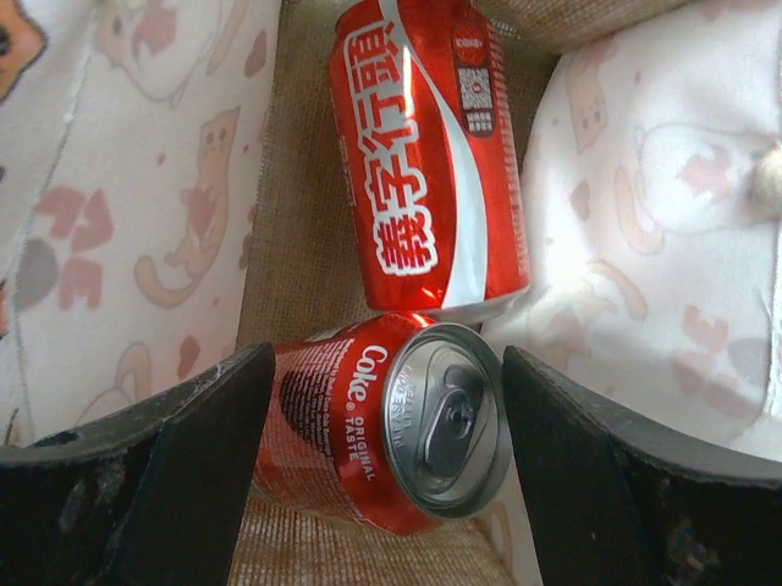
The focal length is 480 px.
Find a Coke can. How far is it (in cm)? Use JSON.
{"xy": [386, 436], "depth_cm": 12.5}
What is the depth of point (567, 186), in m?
0.19
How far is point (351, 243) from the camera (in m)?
0.22
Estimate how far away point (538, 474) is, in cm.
11.3
